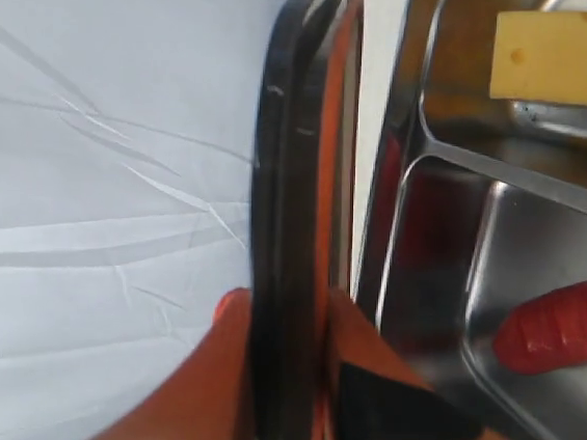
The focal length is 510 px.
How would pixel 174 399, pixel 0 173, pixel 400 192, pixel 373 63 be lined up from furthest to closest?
pixel 0 173, pixel 373 63, pixel 400 192, pixel 174 399

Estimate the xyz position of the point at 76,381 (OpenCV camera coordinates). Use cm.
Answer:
(-25.1, 18.6, 60.3)

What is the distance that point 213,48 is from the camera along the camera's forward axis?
1.839 ft

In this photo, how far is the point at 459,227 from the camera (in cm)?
26.4

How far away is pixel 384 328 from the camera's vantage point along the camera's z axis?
27.0 cm

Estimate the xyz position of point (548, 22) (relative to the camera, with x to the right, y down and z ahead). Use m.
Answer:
(0.090, -0.070, 0.181)

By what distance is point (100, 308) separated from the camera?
0.59 m

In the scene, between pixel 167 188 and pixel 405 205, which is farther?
pixel 167 188

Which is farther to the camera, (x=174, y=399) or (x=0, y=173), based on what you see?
(x=0, y=173)

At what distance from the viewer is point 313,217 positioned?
86mm

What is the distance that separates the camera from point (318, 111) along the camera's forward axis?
0.278 feet

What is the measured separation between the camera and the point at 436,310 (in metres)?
0.28

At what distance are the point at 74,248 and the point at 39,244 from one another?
34mm

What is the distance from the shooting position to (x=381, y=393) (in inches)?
3.01

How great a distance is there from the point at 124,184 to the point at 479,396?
0.43m

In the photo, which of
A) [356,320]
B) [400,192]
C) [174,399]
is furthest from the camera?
[400,192]

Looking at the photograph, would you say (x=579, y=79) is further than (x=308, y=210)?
Yes

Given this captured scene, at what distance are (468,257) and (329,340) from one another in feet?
0.64

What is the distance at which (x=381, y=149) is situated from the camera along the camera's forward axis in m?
0.24

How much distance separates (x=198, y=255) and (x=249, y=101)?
0.637 feet

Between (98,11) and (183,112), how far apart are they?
0.430ft

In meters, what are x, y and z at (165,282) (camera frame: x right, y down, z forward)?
(-0.152, 0.074, 0.610)

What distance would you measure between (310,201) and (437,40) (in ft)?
0.54
